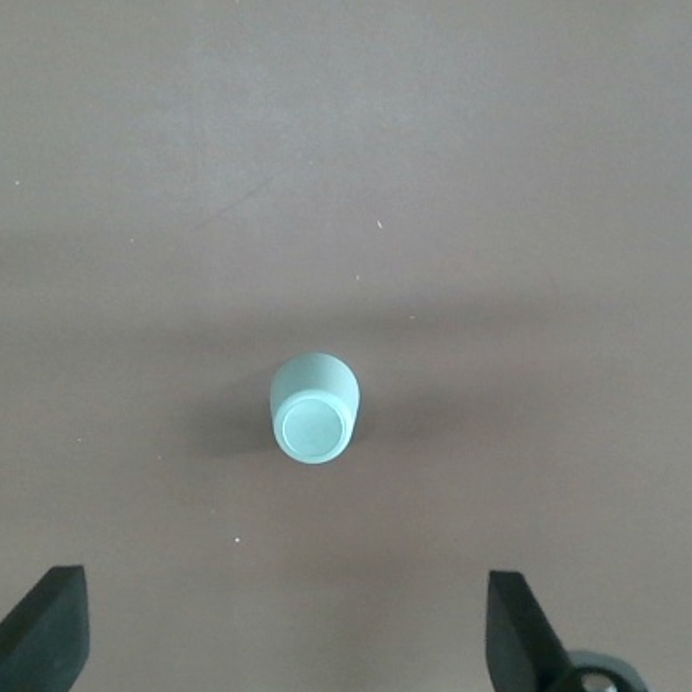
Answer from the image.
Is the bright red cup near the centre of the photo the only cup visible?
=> There is only one cup visible, but it is pale mint rather than bright red.
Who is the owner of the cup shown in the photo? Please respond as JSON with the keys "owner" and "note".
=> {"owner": null, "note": "The owner cannot be determined from the photo."}
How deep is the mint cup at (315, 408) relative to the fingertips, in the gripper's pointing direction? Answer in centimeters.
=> 32.2cm
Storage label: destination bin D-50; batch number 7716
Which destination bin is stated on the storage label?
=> The stated destination bin is D-50.
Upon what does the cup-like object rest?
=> On a plain grey-brown surface
